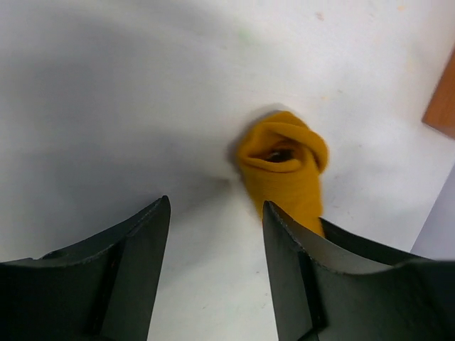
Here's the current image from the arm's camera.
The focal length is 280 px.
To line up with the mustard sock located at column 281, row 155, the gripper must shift right.
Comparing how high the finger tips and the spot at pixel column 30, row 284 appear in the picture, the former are higher.
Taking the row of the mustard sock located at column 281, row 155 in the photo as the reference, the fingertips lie below it.
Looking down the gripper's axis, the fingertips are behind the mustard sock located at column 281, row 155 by 4 centimeters.
